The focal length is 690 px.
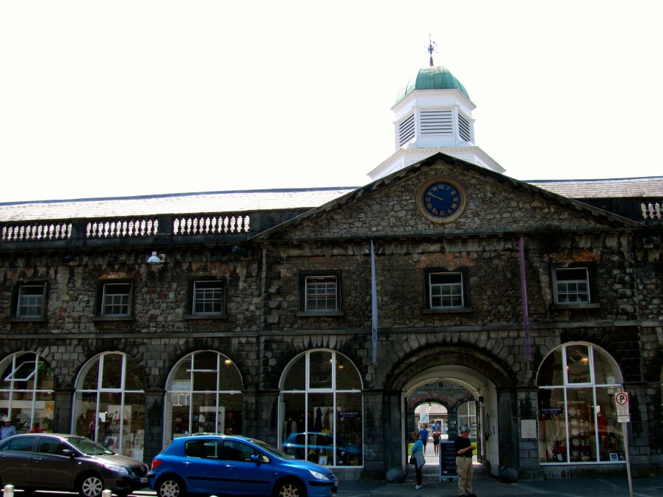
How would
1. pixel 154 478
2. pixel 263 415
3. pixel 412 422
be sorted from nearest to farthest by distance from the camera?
pixel 154 478 < pixel 263 415 < pixel 412 422

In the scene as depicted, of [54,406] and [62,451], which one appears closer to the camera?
[62,451]

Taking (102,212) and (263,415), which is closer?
(263,415)

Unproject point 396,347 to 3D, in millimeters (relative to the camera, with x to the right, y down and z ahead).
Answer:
(1989, 3050, 21159)

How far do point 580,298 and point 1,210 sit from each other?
22705 mm

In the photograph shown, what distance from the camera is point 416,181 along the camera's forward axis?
2218cm

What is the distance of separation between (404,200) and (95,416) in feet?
40.5

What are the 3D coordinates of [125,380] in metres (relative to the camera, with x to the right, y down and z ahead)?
(-6.77, 4.34, 22.55)

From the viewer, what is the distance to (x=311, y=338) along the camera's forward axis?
70.8 ft

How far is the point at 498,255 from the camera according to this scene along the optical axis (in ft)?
70.5

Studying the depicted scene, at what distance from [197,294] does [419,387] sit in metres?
26.2

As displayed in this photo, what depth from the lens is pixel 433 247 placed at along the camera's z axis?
21693 millimetres

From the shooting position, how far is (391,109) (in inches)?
1404

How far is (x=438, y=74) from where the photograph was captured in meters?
34.0

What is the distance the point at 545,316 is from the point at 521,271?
5.42 ft

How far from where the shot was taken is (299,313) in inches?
856

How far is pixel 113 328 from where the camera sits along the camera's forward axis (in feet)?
74.7

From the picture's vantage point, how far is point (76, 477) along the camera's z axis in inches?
616

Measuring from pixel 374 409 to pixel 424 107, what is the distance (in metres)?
17.6

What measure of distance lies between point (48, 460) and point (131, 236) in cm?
925

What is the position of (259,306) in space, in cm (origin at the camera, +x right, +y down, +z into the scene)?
(-232, 187, 2214)

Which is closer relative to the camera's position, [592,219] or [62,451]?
[62,451]

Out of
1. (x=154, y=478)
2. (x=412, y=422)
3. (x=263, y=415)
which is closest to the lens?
(x=154, y=478)
